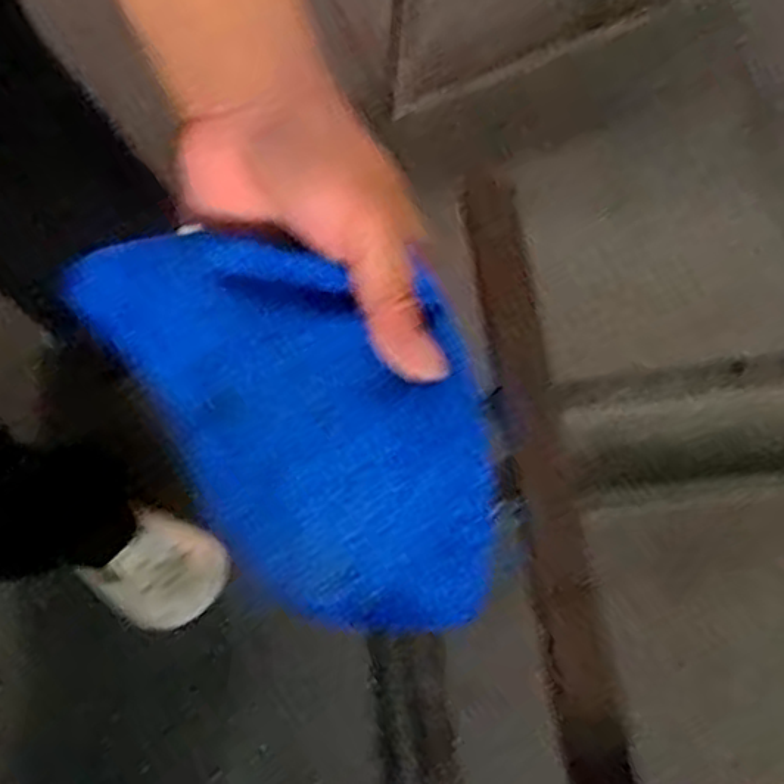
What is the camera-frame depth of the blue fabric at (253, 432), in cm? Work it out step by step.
Edges: (211, 232), (466, 624)
Physical size parallel to the image plane ~ 17.2 cm
Apparent size = sqrt((466 - 211)**2 + (624 - 232)**2) = 468 px
Focal length ~ 940 px
Distance = focal length * physical size / apparent size = 940 * 17.2 / 468 = 34.5 cm
